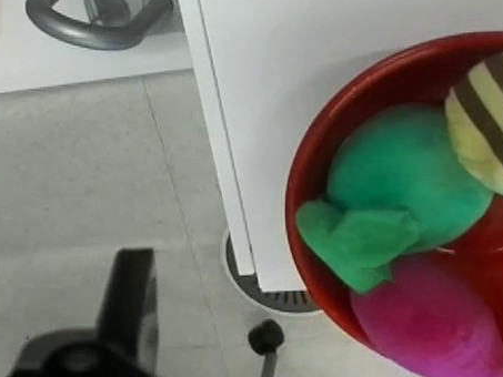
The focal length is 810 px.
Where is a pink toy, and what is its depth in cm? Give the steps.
Position in the image: (425, 316)
Opposite edges: (401, 364), (474, 291)
Size in pixels = √((474 − 401)² + (364 − 291)²) = 103 px
Real size ≈ 4.5 cm
Depth = focal length × real size ÷ size in pixels = 810 × 4.5 ÷ 103 = 35.4 cm
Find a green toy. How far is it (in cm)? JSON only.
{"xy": [405, 200], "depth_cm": 31.8}
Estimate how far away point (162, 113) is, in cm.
133.1
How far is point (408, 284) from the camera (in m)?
0.331
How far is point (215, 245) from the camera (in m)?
1.419
